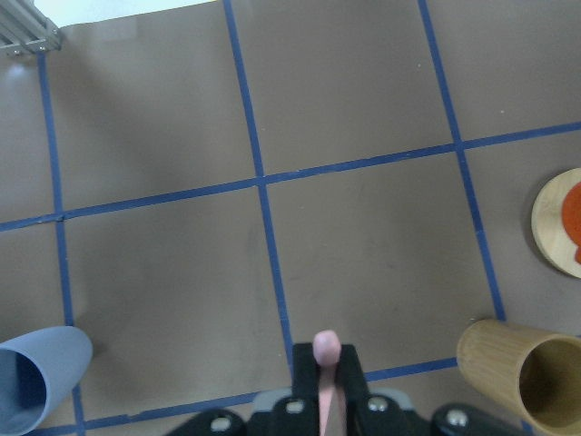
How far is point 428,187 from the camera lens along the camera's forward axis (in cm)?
48.8

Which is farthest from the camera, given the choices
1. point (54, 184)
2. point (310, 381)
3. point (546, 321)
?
point (54, 184)

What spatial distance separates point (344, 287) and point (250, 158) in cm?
18.6

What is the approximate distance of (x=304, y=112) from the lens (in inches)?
19.82

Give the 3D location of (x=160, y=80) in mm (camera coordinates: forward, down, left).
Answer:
(513, -165, 166)

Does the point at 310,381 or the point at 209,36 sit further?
the point at 209,36

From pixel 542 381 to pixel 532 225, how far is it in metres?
0.165

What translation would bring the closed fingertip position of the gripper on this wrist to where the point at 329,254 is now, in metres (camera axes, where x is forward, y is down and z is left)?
(0.321, -0.015, -0.028)

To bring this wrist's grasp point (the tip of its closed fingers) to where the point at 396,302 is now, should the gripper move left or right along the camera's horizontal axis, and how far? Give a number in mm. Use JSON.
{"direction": "right", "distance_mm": 102}

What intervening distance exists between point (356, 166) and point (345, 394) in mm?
388

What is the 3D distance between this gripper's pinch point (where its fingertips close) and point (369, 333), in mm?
325

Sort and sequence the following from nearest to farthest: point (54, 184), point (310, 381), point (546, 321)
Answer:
point (310, 381)
point (546, 321)
point (54, 184)

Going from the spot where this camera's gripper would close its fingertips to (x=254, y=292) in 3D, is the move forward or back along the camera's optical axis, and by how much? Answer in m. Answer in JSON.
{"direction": "forward", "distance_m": 0.318}

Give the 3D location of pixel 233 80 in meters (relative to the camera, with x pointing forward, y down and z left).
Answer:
(0.511, -0.164, 0.076)

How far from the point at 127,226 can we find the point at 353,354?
40.8 centimetres

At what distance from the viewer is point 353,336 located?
0.469 meters

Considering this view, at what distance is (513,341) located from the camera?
1.204ft

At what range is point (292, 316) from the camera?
0.473 metres

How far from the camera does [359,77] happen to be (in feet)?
1.664

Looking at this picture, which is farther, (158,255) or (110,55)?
(110,55)

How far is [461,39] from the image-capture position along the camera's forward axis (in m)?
0.510

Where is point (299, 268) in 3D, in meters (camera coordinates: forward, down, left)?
(0.480, 0.061, -0.004)

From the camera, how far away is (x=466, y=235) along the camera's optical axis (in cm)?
48.0

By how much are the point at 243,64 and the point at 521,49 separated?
0.338 m

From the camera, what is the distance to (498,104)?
0.499m

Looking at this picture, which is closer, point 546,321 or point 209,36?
point 546,321

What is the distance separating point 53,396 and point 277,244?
0.852 ft
